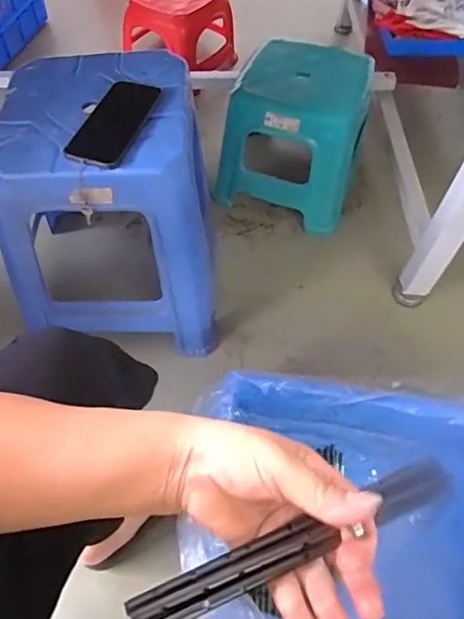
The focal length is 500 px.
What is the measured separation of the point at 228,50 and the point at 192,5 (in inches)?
7.75

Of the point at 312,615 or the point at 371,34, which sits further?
the point at 371,34

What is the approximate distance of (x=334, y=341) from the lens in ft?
3.13

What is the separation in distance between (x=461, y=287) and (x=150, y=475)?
89.2 centimetres

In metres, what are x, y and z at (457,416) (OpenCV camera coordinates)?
(0.305, 0.137, 0.807)

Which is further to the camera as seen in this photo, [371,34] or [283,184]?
[371,34]

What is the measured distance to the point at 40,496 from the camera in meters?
0.34

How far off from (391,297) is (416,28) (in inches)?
25.24

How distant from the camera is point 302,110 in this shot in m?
0.90

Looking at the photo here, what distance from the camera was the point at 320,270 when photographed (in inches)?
40.80

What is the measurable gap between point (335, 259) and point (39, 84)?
0.65 meters

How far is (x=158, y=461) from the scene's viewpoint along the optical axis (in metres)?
0.34

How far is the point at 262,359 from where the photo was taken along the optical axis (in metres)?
0.95

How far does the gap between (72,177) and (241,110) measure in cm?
45.8

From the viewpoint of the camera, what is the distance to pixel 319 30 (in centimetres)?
170.0

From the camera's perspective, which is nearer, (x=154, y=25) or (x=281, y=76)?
(x=281, y=76)

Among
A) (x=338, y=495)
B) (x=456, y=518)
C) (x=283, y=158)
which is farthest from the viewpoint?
(x=283, y=158)

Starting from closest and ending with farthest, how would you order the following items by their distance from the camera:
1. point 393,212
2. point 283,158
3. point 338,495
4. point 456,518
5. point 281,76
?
point 338,495 → point 456,518 → point 281,76 → point 393,212 → point 283,158

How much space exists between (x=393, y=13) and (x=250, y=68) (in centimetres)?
45.3

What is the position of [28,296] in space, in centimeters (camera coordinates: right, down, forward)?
(-30.5, -2.0, 71.9)

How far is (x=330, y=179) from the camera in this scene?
38.58 inches

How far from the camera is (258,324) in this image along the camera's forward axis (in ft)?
3.21

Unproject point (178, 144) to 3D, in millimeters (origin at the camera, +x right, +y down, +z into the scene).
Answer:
(-69, -217, 628)
